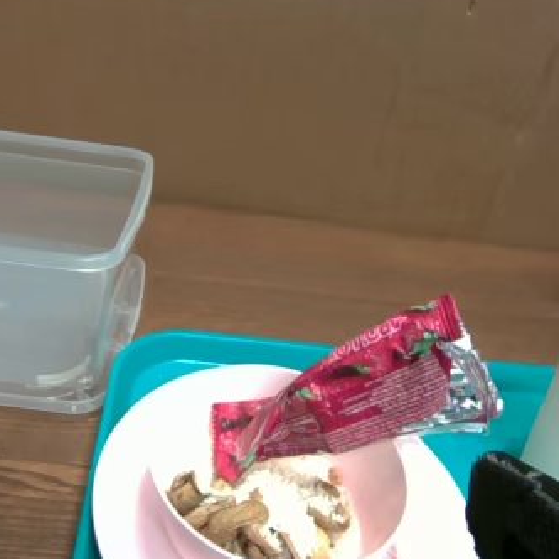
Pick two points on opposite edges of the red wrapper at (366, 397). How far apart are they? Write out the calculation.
Real size ≈ 13.1 cm
Opposite edges: (212, 456), (478, 356)
Size in the image = √((478 − 212)² + (456 − 356)²) = 284 px
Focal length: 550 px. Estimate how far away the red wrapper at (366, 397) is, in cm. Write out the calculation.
Depth = focal length × real size / size in the image = 550 × 13.1 / 284 = 25.4 cm
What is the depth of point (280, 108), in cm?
56.1
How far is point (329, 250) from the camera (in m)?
0.563
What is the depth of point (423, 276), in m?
0.540
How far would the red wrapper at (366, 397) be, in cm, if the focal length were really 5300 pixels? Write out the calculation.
Depth = focal length × real size / size in the image = 5300 × 13.1 / 284 = 244.5 cm
